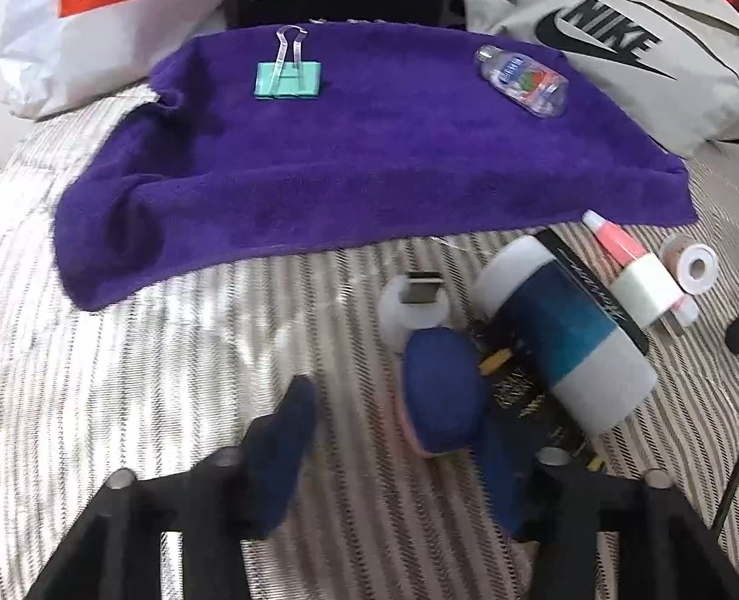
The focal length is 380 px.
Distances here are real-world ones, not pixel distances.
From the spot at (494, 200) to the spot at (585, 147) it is 14.5 centimeters.
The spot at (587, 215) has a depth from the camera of 18.1 centimeters.
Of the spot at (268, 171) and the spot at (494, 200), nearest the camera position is the spot at (268, 171).
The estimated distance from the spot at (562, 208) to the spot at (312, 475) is 17.1 centimeters.
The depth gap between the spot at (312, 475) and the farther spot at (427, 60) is 15.8 centimeters.
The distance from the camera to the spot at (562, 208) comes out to 17.4 centimeters.
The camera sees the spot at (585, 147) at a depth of 23.1 centimeters.
